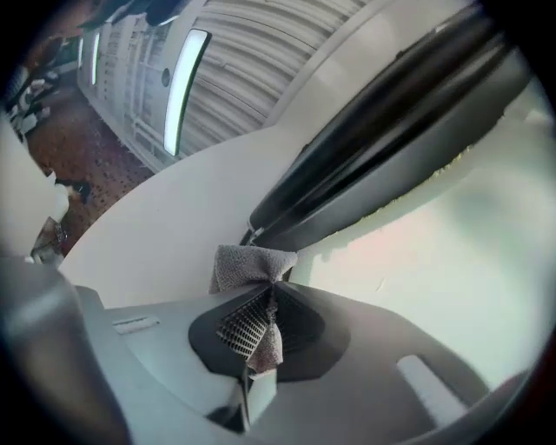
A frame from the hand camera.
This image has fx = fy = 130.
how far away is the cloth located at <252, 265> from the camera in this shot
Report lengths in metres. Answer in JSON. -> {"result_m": 0.106}
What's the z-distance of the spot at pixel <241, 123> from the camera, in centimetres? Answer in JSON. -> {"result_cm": 114.9}
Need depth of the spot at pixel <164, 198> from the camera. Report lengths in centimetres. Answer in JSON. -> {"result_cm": 24.3}
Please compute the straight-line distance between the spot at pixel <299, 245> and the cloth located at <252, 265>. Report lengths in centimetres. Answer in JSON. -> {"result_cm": 14.2}
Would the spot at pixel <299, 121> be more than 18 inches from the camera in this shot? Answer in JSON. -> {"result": true}
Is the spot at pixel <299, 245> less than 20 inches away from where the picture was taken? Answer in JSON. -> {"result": true}
